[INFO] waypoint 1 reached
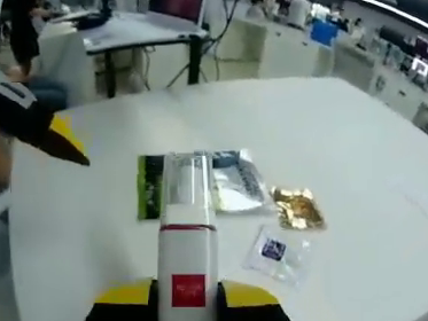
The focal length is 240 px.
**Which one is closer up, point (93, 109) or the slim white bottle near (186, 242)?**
The slim white bottle near (186, 242).

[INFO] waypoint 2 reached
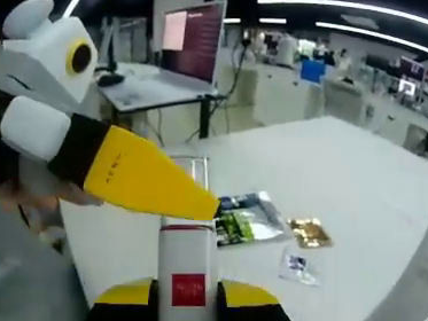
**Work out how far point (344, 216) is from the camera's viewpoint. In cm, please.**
Approximately 40.6 centimetres.

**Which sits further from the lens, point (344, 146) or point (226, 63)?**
Point (226, 63).

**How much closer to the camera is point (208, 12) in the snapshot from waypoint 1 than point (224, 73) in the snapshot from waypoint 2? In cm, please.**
281.2 centimetres.

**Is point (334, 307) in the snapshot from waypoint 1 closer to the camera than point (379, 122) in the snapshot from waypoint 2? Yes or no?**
Yes.

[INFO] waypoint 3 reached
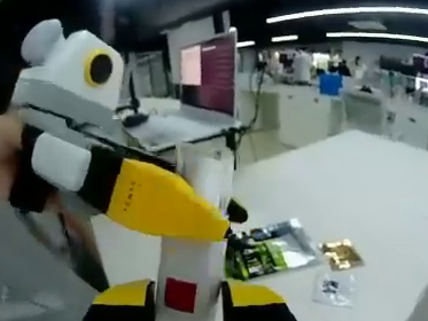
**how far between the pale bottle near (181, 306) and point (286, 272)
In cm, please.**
Approximately 27.9 centimetres.

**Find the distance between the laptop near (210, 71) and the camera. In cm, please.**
Approximately 69.0 centimetres.

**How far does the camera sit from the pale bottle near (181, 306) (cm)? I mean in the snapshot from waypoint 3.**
Approximately 9.3 centimetres.

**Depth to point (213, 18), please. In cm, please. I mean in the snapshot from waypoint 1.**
Approximately 51.3 centimetres.

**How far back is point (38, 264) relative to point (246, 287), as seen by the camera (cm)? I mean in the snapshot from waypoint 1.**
Approximately 8.3 centimetres.

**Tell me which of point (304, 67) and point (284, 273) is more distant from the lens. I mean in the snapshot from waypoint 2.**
Point (304, 67).

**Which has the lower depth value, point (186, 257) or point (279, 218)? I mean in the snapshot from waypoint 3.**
Point (186, 257).

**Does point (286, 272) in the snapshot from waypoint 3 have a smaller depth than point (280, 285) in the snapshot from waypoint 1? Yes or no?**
No.

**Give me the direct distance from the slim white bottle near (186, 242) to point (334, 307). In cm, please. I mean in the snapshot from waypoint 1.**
Approximately 19.0 centimetres.

